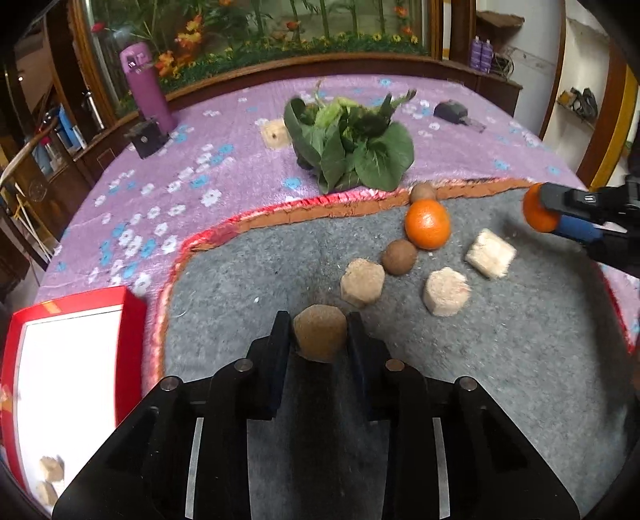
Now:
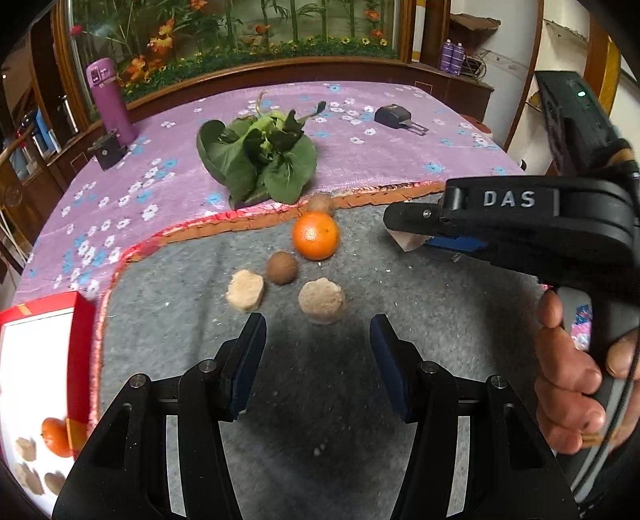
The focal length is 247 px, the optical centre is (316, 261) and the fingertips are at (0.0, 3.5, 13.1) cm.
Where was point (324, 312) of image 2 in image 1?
[454, 303]
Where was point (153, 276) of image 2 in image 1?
[234, 267]
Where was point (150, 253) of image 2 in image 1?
[225, 241]
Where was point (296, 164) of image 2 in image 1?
[392, 150]
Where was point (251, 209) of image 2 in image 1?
[346, 194]
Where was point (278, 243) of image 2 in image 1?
[385, 232]
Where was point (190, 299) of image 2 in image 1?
[294, 293]
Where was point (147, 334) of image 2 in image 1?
[230, 337]
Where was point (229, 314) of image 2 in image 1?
[342, 310]
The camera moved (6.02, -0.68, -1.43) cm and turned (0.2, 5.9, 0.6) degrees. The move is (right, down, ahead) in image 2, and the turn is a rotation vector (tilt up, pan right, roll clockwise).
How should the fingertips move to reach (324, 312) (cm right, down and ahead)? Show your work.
In image 1: (454, 303)
Lens distortion: too large to triangulate
Depth ~ 14.1 cm
Right of the camera = (x - centre x) * depth / focal length = (324 - 316) * 14.1 / 247 = 0.5 cm
Down from the camera = (y - centre y) * depth / focal length = (312 - 261) * 14.1 / 247 = 2.9 cm
From the fingertips = (right, down, depth) - fingertips = (0.5, 2.9, 14.1) - (0.0, 3.5, 13.1) = (0.5, -0.6, 1.0) cm
Would closing now pinch that exact spot? maybe
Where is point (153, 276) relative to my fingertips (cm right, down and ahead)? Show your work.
In image 1: (234, 267)
Lens distortion: too large to triangulate
Depth ~ 16.9 cm
Right of the camera ~ -13.3 cm
Down from the camera ~ 1.2 cm
From the fingertips = (right, down, depth) - fingertips = (-13.3, 1.2, 16.9) - (0.0, 3.5, 13.1) = (-13.3, -2.3, 3.8) cm
Would closing now pinch that exact spot? no
